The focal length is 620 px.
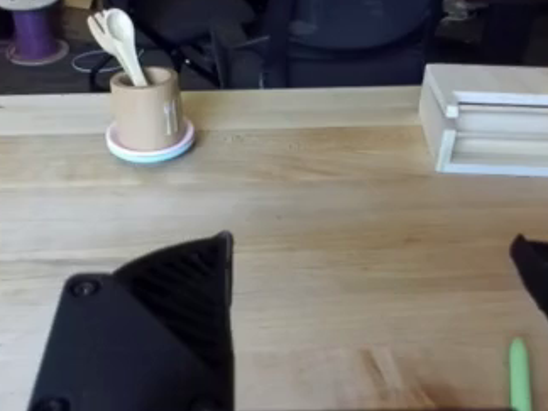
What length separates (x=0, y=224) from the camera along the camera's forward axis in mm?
432

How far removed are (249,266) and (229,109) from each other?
0.199 meters

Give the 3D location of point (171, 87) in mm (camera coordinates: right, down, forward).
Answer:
(-84, -97, 498)

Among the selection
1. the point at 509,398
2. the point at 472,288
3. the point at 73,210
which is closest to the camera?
the point at 509,398

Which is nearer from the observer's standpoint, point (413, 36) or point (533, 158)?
point (533, 158)

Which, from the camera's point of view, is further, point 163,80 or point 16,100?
point 16,100

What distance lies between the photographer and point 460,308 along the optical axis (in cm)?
38.2

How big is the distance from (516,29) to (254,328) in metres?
1.370

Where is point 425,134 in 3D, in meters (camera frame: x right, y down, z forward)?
(0.128, -0.060, 0.528)

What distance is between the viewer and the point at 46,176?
0.475 meters

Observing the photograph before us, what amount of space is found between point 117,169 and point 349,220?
187mm

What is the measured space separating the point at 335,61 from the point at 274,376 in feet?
3.859

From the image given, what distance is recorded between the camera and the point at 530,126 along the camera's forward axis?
507 millimetres

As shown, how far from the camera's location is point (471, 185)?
47.4cm

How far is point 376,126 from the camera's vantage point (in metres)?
0.535

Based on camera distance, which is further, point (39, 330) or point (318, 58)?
point (318, 58)

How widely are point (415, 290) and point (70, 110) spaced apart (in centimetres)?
34.8

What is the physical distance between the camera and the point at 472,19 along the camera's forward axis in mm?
2551

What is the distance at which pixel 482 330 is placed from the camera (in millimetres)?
369

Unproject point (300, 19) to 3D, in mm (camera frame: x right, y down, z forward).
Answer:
(56, -406, 1340)

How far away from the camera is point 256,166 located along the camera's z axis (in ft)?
1.610

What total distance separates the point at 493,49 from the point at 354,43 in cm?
38.7

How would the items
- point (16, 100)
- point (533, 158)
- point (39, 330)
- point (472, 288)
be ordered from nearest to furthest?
point (39, 330) < point (472, 288) < point (533, 158) < point (16, 100)
